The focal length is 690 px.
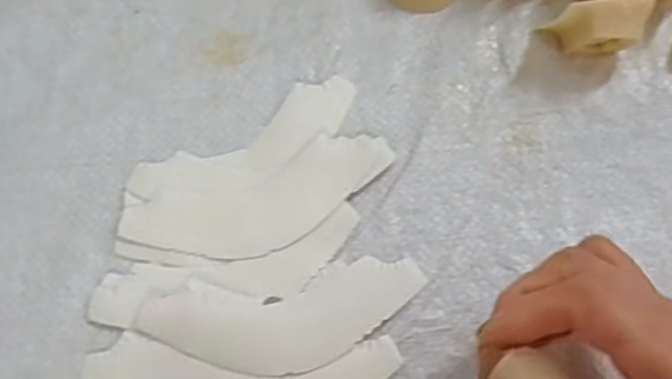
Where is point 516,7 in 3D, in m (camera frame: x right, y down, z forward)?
(0.090, -0.091, 0.346)

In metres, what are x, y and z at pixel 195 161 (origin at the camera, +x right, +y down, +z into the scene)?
(-0.065, -0.013, 0.321)

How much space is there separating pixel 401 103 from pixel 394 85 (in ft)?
0.035

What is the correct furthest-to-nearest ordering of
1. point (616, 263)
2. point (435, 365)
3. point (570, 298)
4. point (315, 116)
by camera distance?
point (315, 116)
point (435, 365)
point (616, 263)
point (570, 298)

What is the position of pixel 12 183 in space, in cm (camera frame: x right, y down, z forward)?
(-14.8, -0.3, 31.9)

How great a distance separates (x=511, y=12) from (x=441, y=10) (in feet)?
0.115

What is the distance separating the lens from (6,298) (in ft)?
0.986

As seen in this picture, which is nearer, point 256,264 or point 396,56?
point 256,264

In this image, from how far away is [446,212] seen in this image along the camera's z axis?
0.310 m

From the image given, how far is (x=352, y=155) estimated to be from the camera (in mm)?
316

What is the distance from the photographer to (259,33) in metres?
0.345

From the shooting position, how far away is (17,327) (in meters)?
0.295

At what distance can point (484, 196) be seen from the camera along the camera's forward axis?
0.313m

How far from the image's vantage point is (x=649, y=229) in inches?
11.98

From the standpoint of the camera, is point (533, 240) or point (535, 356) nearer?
point (535, 356)

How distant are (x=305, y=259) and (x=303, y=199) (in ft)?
0.091

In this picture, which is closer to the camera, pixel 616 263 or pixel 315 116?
pixel 616 263

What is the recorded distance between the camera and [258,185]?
1.027ft

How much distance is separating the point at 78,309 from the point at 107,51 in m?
0.128

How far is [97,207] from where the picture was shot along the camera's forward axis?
315 millimetres

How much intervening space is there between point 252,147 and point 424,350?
0.391ft

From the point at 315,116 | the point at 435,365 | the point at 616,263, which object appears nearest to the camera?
the point at 616,263

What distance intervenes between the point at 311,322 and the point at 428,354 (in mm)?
50
